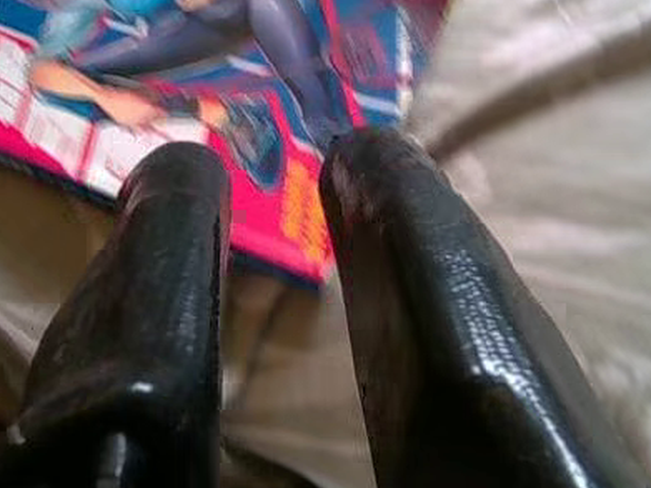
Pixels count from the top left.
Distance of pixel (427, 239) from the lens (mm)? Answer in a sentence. The distance from the camera to pixel (427, 239) is 66 mm.
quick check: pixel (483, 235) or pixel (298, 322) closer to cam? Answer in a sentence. Between pixel (298, 322) and pixel (483, 235), the nearer to the camera turns out to be pixel (483, 235).
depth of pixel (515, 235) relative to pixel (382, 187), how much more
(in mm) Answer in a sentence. Subtracting the depth of pixel (382, 187) from that of pixel (515, 235) gives 161 mm.
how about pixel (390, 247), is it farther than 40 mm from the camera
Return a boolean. True
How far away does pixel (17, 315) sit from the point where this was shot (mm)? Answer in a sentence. The estimated depth of pixel (17, 315) from the camera is 244 mm.
